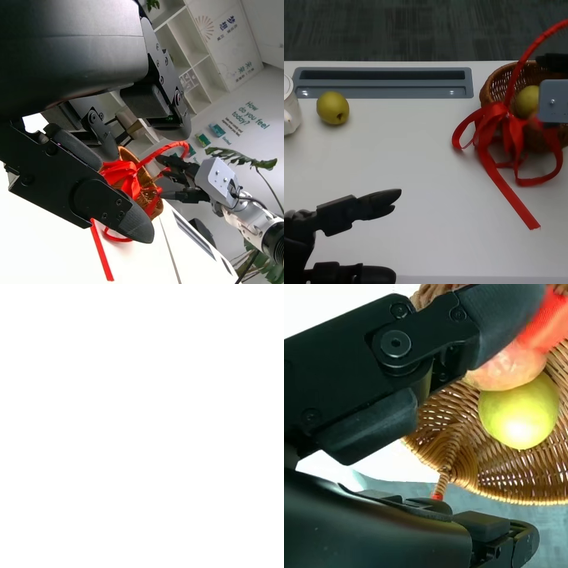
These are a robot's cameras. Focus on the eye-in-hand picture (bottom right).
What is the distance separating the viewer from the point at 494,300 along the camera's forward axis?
91 millimetres

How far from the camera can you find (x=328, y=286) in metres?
0.272

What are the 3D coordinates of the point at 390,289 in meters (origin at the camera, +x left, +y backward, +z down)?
(0.026, -0.259, -0.103)

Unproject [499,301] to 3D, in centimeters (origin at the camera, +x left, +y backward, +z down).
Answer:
(-2.0, -9.1, -3.5)

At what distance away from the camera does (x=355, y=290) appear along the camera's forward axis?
0.269 m

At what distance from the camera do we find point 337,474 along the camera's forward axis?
48.2cm

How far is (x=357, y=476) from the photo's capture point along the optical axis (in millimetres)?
483

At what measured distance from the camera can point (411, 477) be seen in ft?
1.483

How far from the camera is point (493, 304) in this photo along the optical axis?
9.1 cm

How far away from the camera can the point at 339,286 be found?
269 millimetres

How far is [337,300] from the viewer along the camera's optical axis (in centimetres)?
27.9
